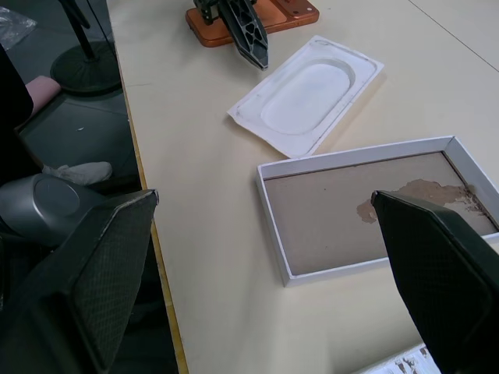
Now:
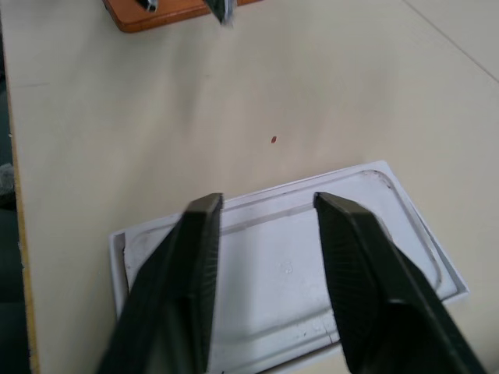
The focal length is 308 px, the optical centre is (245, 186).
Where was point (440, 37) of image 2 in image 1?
[468, 54]
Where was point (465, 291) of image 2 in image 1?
hidden
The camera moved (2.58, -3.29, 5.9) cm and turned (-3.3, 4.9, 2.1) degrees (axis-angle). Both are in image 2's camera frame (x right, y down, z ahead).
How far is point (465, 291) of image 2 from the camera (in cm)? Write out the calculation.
Same point in image 1: hidden, so can't triangulate
Estimated depth: about 17.5 cm
